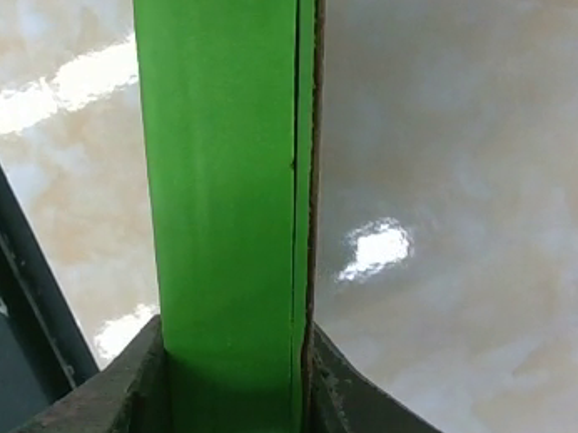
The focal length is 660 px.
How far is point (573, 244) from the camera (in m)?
0.203
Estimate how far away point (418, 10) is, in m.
0.186
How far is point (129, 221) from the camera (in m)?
0.209
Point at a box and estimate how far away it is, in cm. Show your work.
Position in the image: (224, 171)
Endpoints: (156, 243), (313, 235)
Size in pixels = √((313 − 156)² + (243 − 235)²) = 157 px
Real size ≈ 2.6 cm
Distance = focal length × real size ÷ size in pixels = 660 × 2.6 ÷ 157 = 10.9 cm
